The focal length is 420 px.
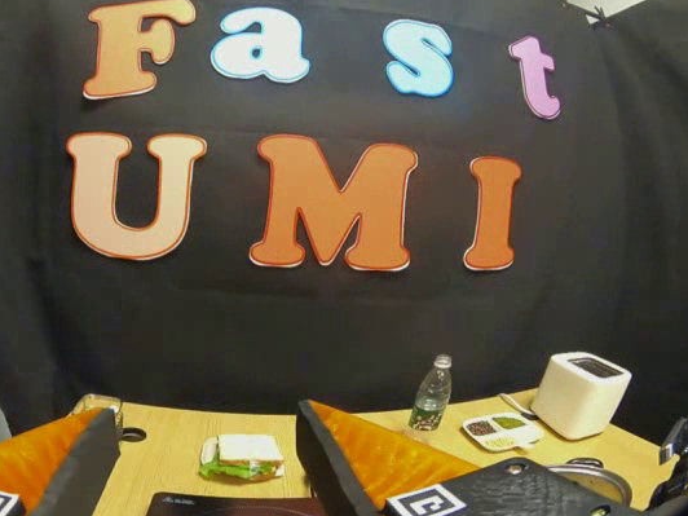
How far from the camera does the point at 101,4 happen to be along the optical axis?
564 mm

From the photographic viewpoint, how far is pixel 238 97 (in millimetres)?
686

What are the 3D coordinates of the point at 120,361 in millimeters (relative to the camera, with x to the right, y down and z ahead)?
(-425, 253, 723)

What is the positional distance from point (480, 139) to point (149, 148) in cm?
70.2

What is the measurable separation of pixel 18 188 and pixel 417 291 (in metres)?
0.843

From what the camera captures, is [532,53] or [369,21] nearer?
[369,21]

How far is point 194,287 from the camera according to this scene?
729 millimetres

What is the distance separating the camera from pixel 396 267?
84.7 centimetres

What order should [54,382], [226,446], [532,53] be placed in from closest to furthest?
[226,446] < [54,382] < [532,53]

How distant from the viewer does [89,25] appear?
56.7 cm

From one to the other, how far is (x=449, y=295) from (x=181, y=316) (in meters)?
0.562

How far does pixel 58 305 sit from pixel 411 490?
2.679ft

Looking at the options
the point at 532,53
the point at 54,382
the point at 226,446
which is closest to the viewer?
the point at 226,446

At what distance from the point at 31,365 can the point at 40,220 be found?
0.369m

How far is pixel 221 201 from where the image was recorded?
711 mm

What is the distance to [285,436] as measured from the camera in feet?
2.228

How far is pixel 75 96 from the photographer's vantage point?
59.1 centimetres

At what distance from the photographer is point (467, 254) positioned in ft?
2.937

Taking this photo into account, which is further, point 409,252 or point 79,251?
point 409,252

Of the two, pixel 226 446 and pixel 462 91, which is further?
pixel 462 91

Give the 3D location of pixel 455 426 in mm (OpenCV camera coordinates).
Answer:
(254, 384, 765)

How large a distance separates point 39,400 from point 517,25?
5.159 feet

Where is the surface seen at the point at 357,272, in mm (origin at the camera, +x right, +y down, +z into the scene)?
(28, 32, 822)
